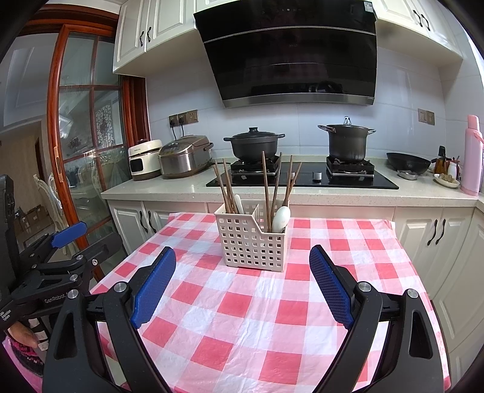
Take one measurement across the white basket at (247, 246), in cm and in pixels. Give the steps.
Real size ≈ 16.4 cm
Edge pixels: (245, 200), (260, 269)
Size in the image = √((260 − 245)² + (269 − 200)²) = 71 px
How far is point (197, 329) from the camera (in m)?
0.268
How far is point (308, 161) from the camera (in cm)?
104.1
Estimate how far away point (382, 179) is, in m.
0.642
